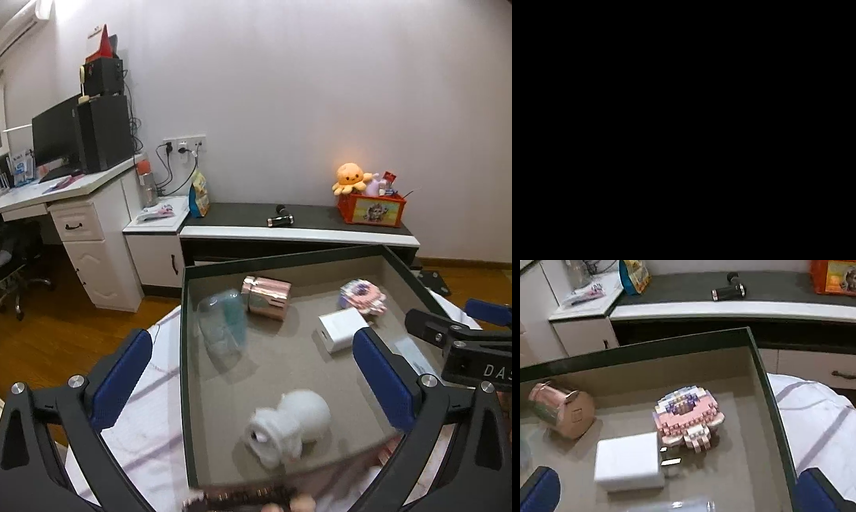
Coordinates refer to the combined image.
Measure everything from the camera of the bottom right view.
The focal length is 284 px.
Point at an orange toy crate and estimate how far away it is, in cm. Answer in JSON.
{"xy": [852, 273], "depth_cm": 81.9}
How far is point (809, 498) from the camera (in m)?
0.093
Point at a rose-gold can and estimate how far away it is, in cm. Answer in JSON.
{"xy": [562, 408], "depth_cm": 23.3}
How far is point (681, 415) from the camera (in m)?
0.222
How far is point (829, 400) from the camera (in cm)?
23.6
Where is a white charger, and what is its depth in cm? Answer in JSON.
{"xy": [629, 461], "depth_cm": 20.4}
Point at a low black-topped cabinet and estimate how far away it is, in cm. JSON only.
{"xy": [774, 296], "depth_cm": 95.2}
